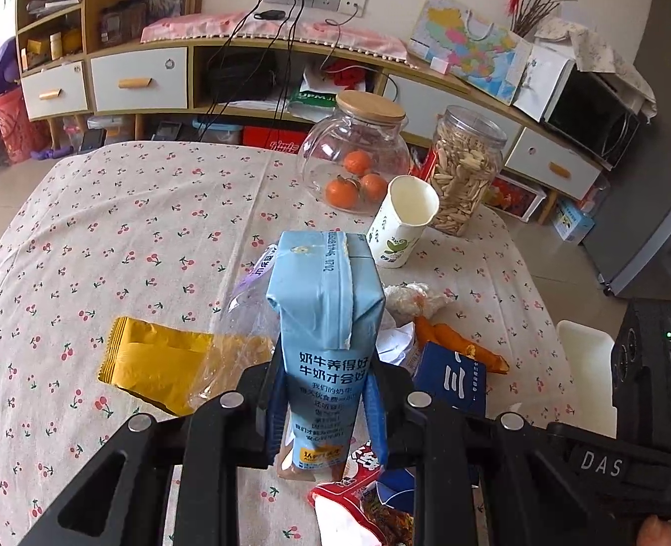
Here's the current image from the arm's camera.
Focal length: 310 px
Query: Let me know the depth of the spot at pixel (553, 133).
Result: 80.1 centimetres
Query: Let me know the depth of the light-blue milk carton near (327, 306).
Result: 8.3 centimetres
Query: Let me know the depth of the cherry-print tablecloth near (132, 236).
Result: 28.0 centimetres
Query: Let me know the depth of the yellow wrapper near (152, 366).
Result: 17.8 centimetres
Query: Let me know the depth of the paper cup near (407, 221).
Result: 27.1 centimetres
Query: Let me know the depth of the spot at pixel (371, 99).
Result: 32.8 centimetres
